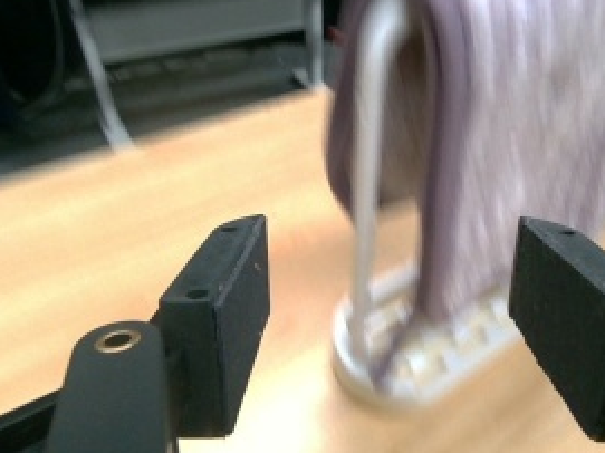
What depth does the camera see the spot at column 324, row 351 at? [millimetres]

270

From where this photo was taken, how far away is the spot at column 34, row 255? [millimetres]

334

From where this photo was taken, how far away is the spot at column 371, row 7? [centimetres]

14.1

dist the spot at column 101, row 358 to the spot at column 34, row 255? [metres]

0.309

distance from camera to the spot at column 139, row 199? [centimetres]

37.5

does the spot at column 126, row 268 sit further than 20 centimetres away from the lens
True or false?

true

